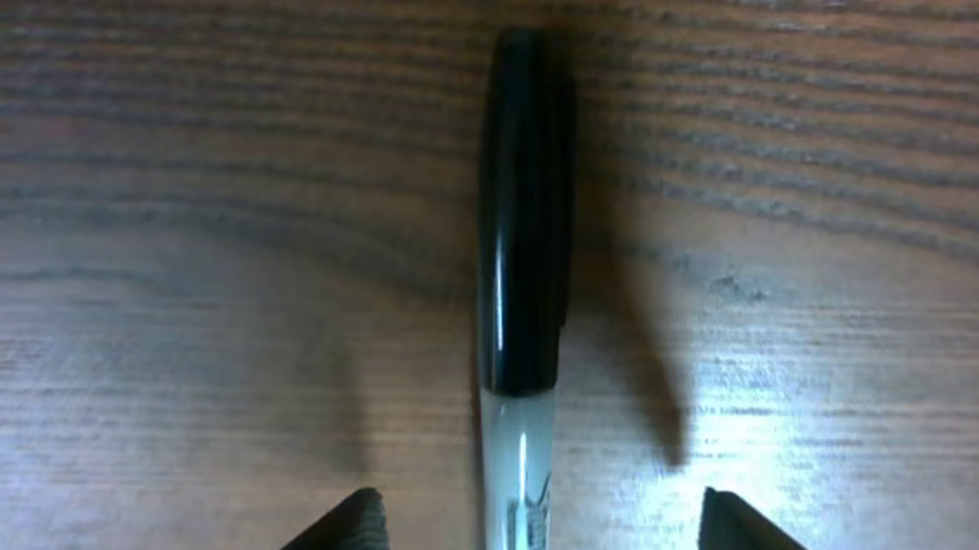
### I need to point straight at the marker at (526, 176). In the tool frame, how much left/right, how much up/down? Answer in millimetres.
left by 3 mm / up by 56 mm

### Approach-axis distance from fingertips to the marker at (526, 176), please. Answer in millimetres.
6 mm

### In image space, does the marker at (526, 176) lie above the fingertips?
yes

